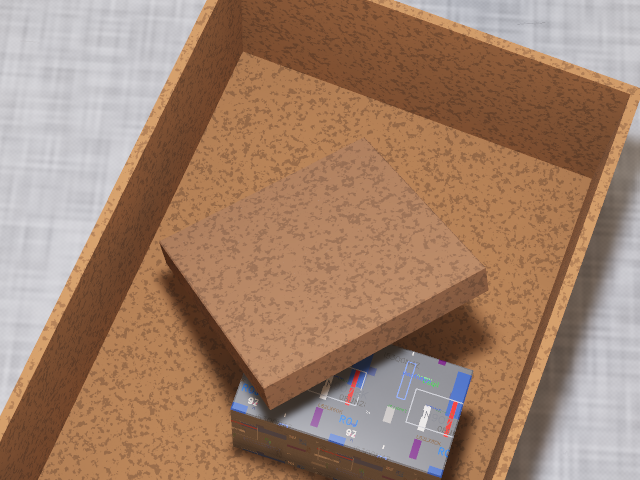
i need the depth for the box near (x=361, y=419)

865 millimetres

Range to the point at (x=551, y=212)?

1006 millimetres

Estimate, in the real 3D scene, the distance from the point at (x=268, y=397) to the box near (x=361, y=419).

64 millimetres

